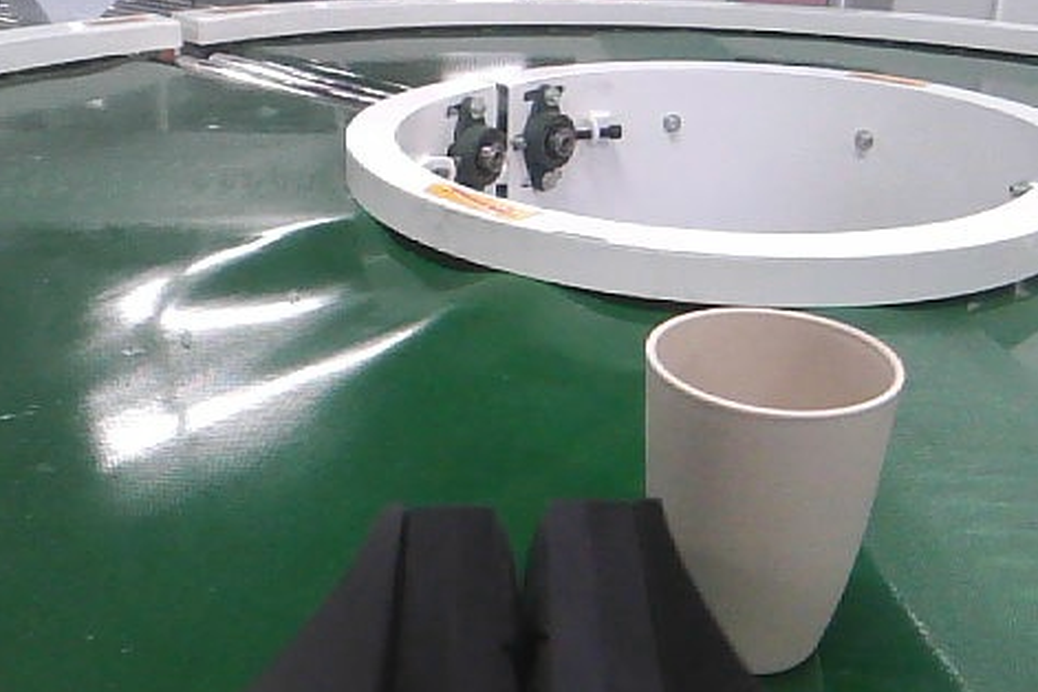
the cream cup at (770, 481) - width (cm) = 7
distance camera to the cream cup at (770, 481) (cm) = 31
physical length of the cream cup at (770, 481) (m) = 0.12
